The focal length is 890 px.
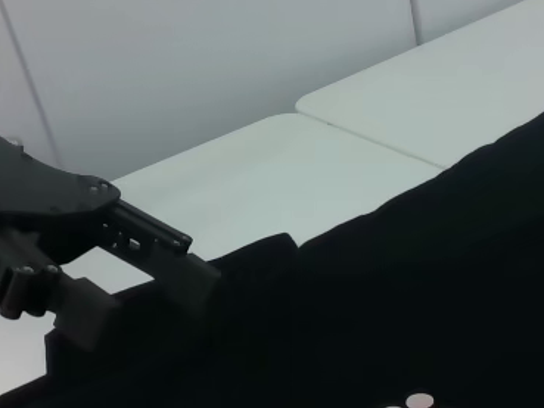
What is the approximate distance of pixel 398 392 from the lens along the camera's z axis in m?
0.45

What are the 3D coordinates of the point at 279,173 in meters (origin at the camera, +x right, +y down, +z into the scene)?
(0.006, -0.025, 0.716)

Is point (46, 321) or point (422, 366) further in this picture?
point (46, 321)

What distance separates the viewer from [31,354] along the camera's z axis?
1.834 ft

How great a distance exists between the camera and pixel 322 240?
1.958 ft

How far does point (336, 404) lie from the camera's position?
448 millimetres

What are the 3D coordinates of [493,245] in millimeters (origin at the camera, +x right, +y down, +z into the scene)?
(134, 25, 543)

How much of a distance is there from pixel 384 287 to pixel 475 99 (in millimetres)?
283

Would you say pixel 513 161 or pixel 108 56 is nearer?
pixel 513 161

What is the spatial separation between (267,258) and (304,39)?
33.7 centimetres

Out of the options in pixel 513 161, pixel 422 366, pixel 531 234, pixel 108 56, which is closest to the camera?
pixel 422 366

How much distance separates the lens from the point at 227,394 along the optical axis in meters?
0.47

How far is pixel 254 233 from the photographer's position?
0.63m

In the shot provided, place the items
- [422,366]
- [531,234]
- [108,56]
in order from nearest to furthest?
[422,366], [531,234], [108,56]

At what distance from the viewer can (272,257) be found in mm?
589

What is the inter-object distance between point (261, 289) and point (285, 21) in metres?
0.37

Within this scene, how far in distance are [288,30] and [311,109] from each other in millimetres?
87

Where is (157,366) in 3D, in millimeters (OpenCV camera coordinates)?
(-65, 91, 504)

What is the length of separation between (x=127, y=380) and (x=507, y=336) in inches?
8.16

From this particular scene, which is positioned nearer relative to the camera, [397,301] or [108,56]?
[397,301]

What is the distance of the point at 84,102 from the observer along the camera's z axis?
77.9 cm

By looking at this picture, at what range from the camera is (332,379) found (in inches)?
18.31

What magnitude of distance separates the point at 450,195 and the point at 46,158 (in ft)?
1.19
